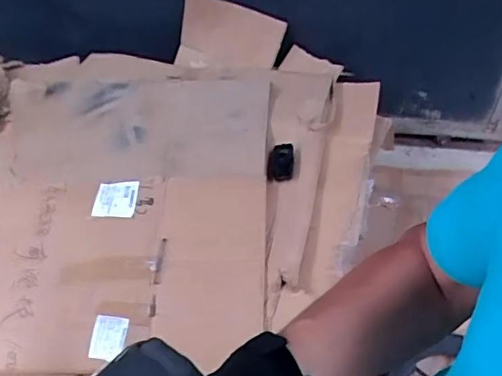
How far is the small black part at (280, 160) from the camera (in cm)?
133.7
